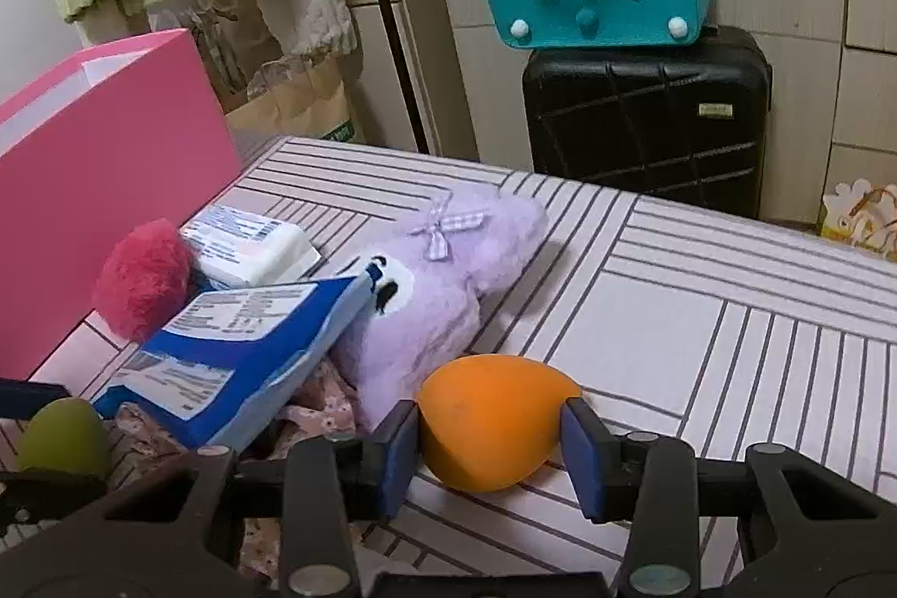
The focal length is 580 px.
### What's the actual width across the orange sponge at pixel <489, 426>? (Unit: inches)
Approx. 1.6 in.

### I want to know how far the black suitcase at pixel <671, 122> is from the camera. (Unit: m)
Approx. 0.719 m.

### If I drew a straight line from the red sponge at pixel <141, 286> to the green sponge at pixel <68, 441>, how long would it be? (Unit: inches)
Approx. 3.3 in.

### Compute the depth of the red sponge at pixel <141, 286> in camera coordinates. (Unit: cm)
Approx. 23.0 cm.

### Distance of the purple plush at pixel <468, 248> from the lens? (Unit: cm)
Approx. 20.2 cm.

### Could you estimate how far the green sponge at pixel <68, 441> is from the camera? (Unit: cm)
Approx. 16.8 cm.

